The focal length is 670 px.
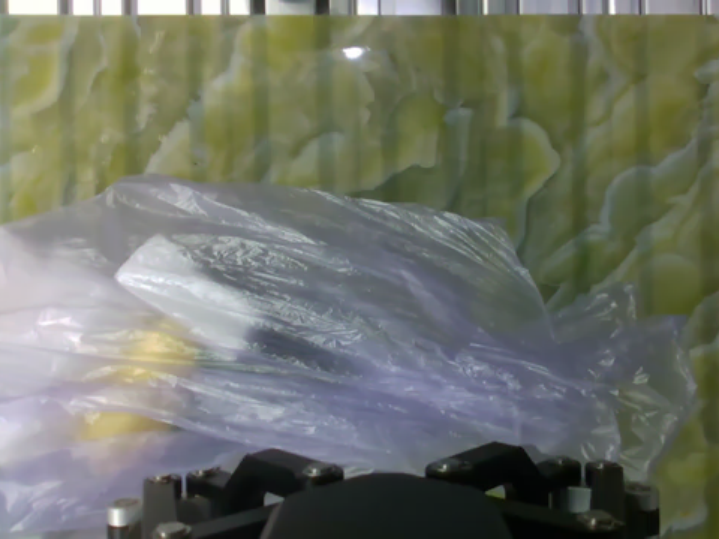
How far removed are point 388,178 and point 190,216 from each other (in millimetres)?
145

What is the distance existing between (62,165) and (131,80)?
6.8 cm

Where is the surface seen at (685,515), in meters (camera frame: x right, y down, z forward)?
(0.206, 0.156, 0.421)

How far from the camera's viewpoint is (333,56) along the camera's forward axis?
42.6 centimetres

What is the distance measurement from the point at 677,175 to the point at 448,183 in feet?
0.48

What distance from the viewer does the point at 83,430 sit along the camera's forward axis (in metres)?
0.32

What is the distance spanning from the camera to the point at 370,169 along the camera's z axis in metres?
0.43

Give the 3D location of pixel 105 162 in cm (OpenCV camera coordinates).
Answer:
(-15.7, -6.6, 43.0)

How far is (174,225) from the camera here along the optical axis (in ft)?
1.06

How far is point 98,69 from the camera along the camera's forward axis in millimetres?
430

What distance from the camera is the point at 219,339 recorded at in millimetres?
311

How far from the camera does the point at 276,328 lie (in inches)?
12.05

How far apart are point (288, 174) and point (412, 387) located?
7.25 inches

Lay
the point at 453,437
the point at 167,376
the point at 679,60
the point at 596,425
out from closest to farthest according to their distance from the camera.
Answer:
the point at 596,425
the point at 453,437
the point at 167,376
the point at 679,60

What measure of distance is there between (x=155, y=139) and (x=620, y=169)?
0.29 metres

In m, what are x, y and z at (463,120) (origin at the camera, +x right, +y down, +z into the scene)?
(0.066, -0.094, 0.423)

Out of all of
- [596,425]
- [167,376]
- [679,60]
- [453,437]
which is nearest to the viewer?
[596,425]

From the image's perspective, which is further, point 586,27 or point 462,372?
point 586,27

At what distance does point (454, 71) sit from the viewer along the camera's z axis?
42.3 cm

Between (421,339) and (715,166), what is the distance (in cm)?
25.1

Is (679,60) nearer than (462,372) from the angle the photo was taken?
No

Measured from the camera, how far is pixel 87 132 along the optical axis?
43.0cm

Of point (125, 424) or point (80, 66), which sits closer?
point (125, 424)
